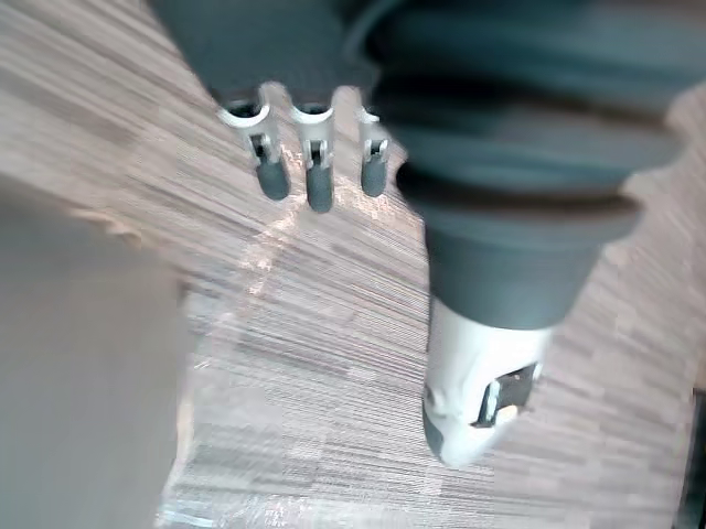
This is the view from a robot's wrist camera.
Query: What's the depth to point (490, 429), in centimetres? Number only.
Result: 6.9
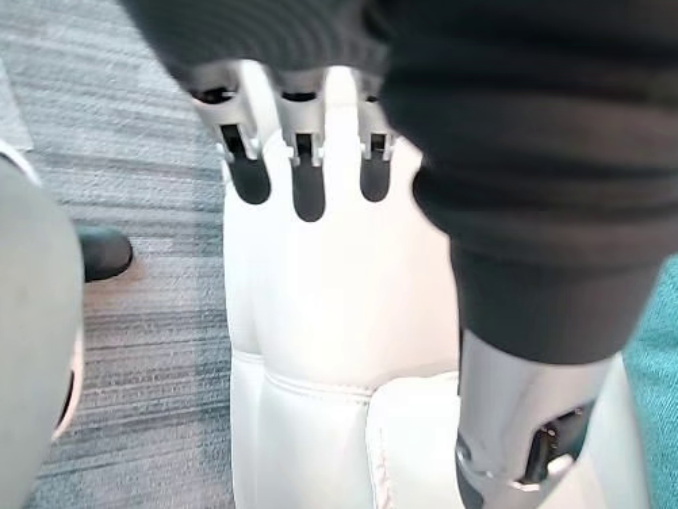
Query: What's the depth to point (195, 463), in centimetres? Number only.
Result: 53.9
